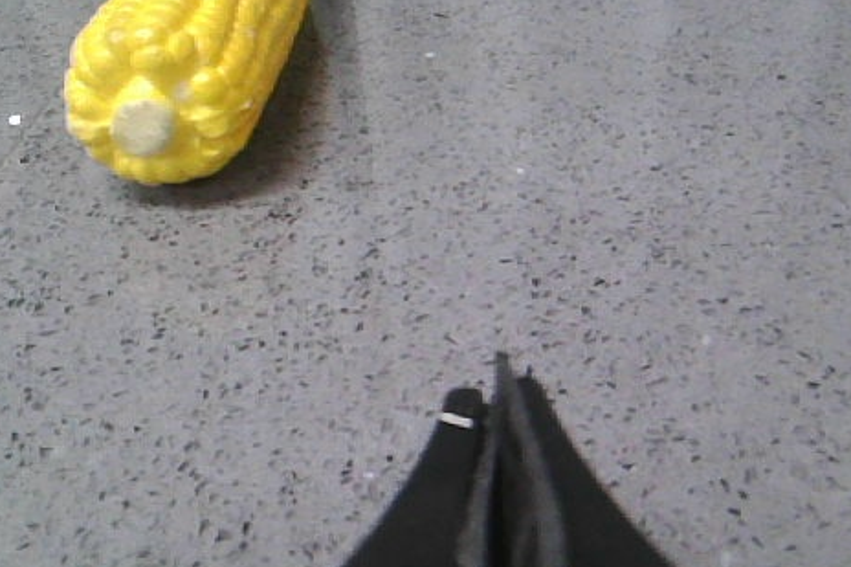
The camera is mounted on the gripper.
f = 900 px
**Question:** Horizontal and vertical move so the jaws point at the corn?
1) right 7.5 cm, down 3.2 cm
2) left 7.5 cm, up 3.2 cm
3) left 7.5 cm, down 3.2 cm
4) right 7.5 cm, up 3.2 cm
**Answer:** 2)

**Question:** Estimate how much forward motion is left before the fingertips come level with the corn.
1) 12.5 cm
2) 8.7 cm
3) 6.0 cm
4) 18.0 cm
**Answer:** 1)

